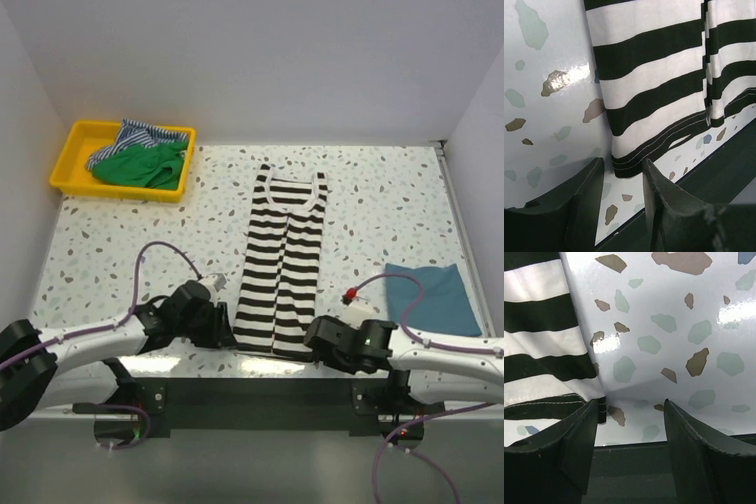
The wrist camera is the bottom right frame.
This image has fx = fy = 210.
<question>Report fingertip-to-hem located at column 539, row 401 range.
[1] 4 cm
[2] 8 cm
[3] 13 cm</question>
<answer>2</answer>
